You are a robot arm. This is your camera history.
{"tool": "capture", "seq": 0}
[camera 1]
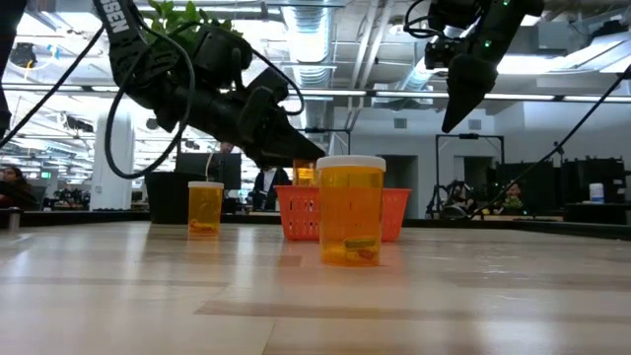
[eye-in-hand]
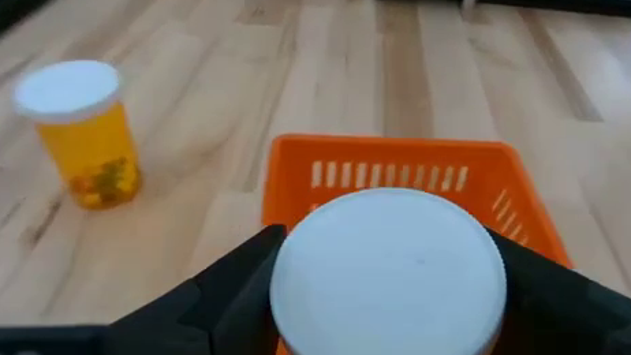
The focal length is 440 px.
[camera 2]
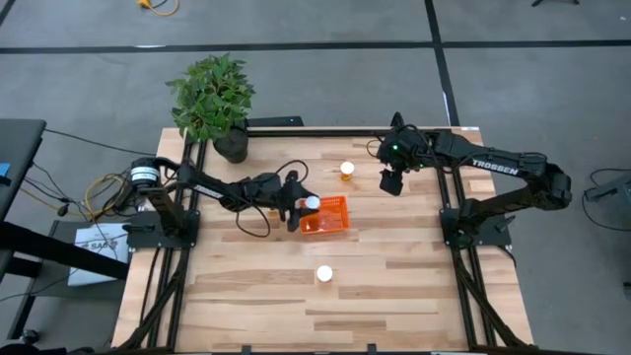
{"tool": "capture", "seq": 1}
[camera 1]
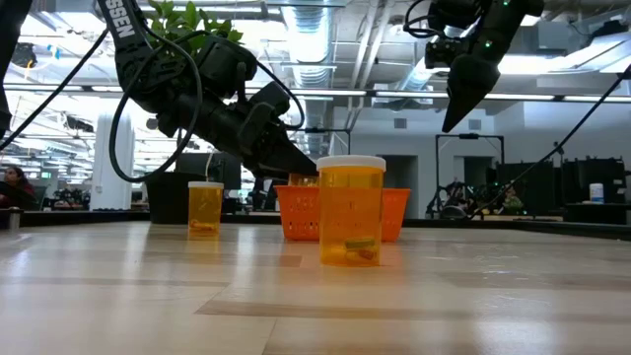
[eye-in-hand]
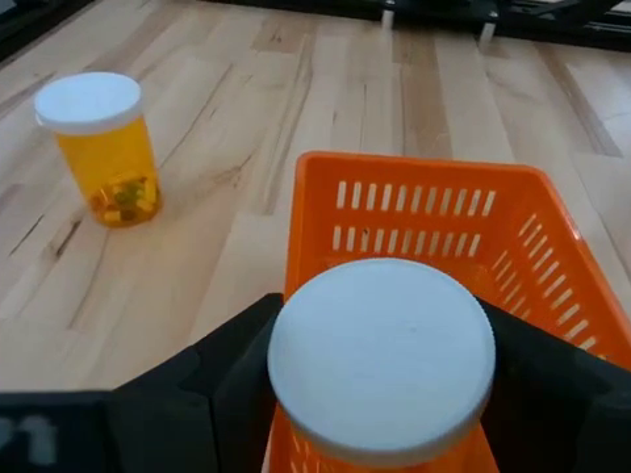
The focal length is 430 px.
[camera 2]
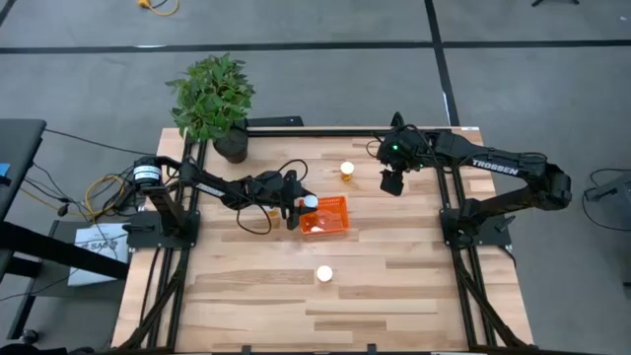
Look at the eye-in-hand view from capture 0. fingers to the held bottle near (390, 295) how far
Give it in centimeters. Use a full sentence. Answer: The held bottle near (390, 295) sits 2.9 cm from the gripper's fingertips.
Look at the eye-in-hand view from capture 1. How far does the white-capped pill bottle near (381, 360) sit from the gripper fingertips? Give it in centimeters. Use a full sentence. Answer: The gap between the jaw tips and the white-capped pill bottle near (381, 360) is about 2.9 cm.
